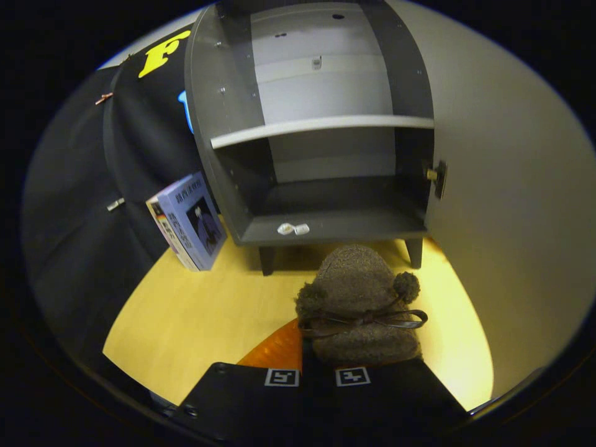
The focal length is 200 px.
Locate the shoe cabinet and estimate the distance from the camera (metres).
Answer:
(313, 124), 0.270 metres

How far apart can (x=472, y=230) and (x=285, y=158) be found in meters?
0.551

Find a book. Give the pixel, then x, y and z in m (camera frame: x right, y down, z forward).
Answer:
[192,220], at (-0.271, -0.009, 0.459)

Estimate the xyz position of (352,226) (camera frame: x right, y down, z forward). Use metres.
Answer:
(0.100, 0.006, 0.361)

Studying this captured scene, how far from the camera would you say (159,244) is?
2.555 ft

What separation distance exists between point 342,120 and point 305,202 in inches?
10.05

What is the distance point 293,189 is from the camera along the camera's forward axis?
567mm

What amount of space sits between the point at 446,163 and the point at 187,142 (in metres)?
0.825

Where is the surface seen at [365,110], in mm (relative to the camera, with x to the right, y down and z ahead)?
(187, -381, 467)

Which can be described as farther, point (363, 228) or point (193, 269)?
point (193, 269)

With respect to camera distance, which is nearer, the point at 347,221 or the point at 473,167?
the point at 473,167

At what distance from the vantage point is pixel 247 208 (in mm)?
423

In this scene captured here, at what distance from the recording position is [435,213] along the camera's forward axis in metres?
0.261

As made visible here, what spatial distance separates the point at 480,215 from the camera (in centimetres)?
14.5

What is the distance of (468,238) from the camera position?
0.172 meters

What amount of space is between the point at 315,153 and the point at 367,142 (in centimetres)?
16.1

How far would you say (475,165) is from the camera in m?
0.141

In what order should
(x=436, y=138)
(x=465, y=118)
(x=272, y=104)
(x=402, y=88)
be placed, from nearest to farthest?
(x=465, y=118), (x=436, y=138), (x=402, y=88), (x=272, y=104)

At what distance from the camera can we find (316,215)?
0.416 metres
